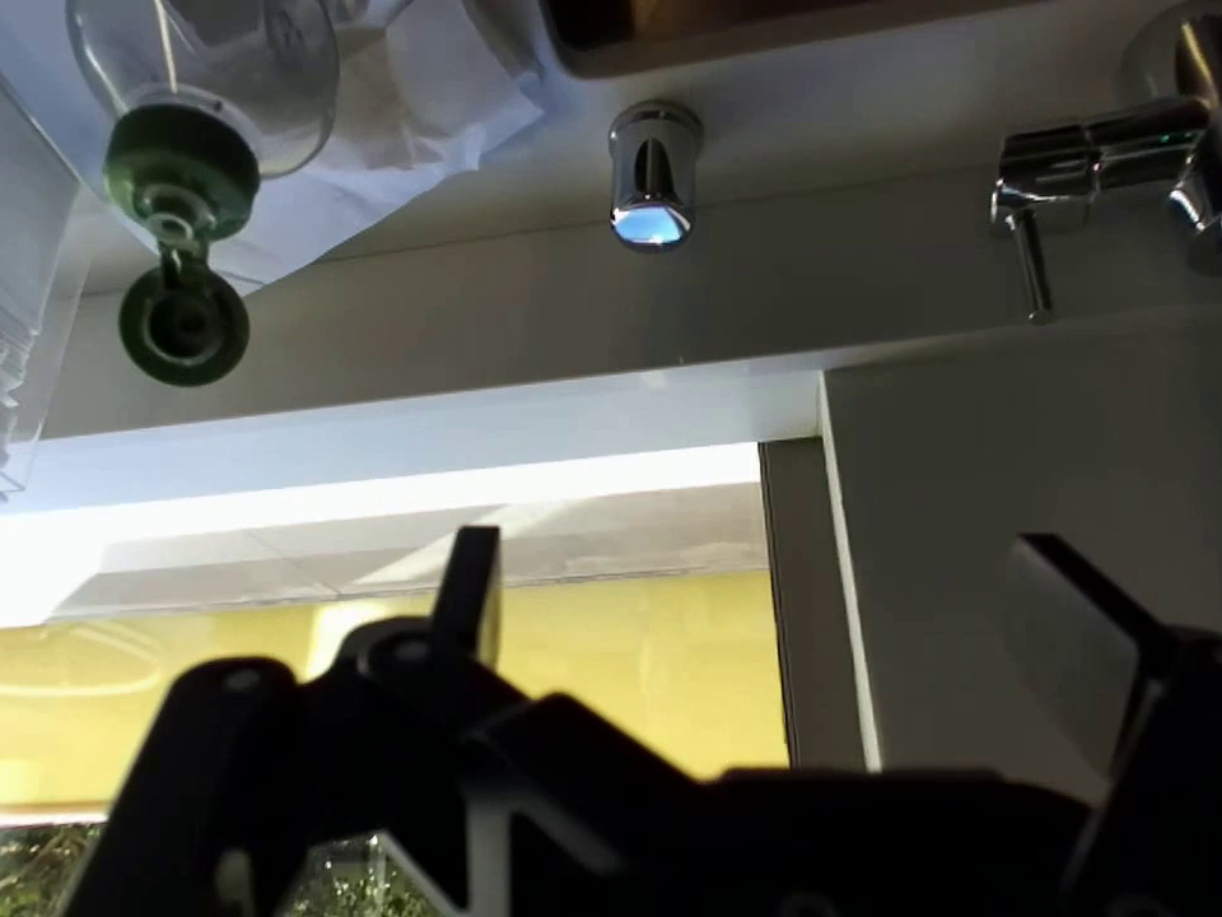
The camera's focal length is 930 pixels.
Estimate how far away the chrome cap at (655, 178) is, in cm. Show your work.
Real size ≈ 7.1 cm
Edge pixels: (655, 101), (655, 248)
Apparent size = 248 − 101 = 147 px
Depth = focal length × real size ÷ apparent size = 930 × 7.1 ÷ 147 = 44.9 cm
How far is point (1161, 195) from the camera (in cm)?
39.7
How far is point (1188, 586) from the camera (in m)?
0.41
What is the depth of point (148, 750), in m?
0.10
